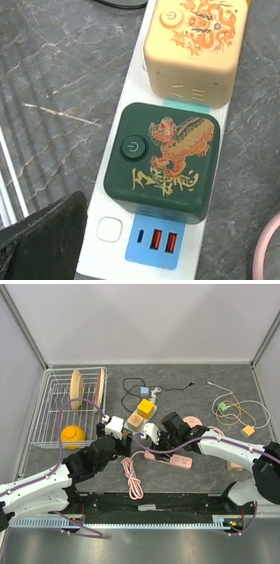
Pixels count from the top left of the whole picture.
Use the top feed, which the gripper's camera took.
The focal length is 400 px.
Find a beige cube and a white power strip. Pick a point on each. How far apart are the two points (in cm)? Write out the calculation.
Beige cube: at (196, 35), depth ≈ 23.5 cm
White power strip: at (105, 242), depth ≈ 25.7 cm
Offset in the image plane ≈ 14.1 cm
Depth offset = 25.7 − 23.5 = 2.2 cm
Straight-line distance = √(offset in the image plane² + depth offset²) = √(14.1² + 2.2²) = 14.3 cm
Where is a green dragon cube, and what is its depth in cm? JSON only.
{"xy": [163, 161], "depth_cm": 21.3}
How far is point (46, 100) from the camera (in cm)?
32.1
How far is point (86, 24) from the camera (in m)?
0.342
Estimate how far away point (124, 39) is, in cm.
33.7
